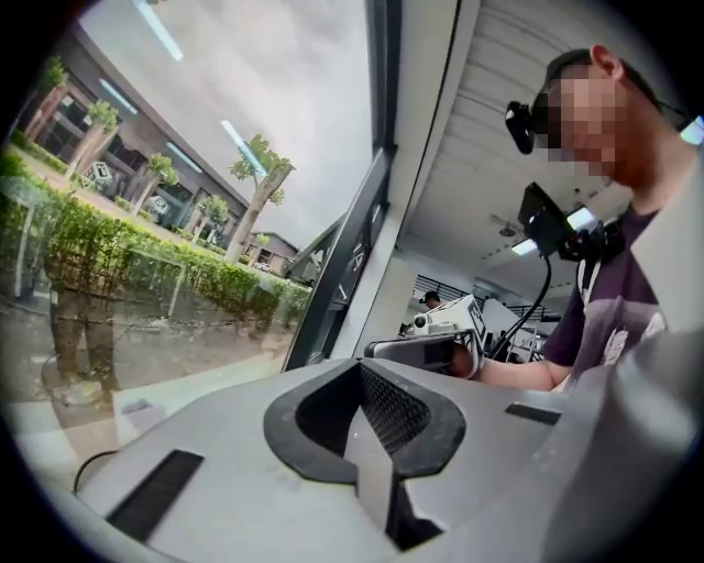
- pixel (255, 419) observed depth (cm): 4.3
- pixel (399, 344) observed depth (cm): 14.3
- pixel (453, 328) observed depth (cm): 18.3
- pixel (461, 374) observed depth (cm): 15.8
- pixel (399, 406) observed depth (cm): 7.0
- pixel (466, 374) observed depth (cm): 15.4
